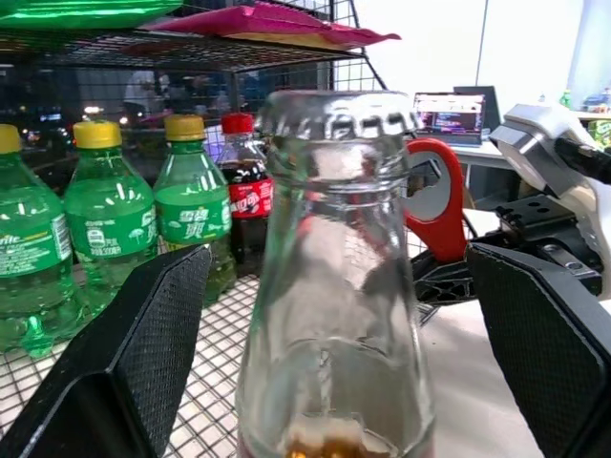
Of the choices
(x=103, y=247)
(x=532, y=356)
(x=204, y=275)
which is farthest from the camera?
(x=103, y=247)

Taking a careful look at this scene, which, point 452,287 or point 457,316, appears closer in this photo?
point 452,287

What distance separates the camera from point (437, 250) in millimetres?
211

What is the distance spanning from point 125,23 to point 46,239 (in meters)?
0.161

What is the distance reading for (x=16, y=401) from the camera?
23.3 cm

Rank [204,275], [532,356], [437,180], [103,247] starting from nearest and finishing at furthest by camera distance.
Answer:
[532,356], [204,275], [437,180], [103,247]

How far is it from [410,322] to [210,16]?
0.621 feet

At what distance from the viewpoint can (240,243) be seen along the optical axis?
0.372 meters

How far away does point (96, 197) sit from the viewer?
269 mm

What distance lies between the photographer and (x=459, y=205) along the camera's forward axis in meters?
0.203

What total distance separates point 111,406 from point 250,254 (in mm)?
323

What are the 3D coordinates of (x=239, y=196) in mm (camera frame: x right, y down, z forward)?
(-64, -31, 354)

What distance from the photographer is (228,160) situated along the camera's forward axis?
0.349 meters

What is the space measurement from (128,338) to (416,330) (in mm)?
62

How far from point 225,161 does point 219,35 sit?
0.473 ft

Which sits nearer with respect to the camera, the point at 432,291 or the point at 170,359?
the point at 170,359

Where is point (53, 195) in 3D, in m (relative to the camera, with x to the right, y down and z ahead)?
(-0.183, -0.024, 0.269)

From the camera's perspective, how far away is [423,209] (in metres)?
0.211

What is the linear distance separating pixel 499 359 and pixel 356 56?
29.3 centimetres

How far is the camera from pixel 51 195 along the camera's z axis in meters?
0.266

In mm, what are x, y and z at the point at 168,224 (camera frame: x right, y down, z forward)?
(-114, -4, 309)

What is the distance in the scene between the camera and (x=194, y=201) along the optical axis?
30.5 cm

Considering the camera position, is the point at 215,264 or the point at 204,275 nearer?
the point at 204,275
